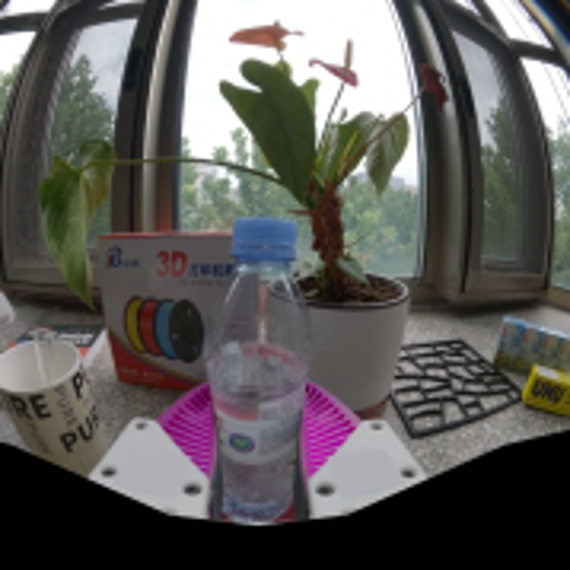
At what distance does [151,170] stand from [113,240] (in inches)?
12.94

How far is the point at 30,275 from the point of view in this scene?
0.509m

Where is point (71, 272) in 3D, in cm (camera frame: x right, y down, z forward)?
(-24.4, -1.2, 25.1)

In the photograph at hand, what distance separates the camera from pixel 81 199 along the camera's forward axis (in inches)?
10.20

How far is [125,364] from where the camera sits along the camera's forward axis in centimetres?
32.8

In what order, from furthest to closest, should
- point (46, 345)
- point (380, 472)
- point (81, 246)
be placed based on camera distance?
point (81, 246), point (46, 345), point (380, 472)

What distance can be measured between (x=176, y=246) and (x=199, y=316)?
85mm

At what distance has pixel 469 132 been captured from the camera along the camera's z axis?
500 millimetres

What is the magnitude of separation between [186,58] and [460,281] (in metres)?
0.901

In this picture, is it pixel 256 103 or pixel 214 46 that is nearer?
pixel 256 103

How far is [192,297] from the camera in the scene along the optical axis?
0.306 meters

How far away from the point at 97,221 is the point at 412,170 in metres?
0.840

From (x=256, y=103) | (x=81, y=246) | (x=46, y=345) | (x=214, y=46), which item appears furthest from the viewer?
(x=214, y=46)

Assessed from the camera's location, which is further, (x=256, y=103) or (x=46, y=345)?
(x=256, y=103)

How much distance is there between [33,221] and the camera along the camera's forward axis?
1.766 feet

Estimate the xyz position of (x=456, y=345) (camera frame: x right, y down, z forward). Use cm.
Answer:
(34.9, 12.4, 47.2)

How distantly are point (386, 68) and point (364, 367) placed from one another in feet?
2.500

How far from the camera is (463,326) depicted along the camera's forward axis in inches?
22.58

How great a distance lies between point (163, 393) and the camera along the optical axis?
33.0 centimetres

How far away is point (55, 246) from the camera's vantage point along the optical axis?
229 mm

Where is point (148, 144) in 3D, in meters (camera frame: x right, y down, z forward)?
(-0.282, -0.295, 0.480)

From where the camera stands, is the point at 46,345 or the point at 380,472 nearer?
the point at 380,472

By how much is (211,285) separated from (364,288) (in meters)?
0.173
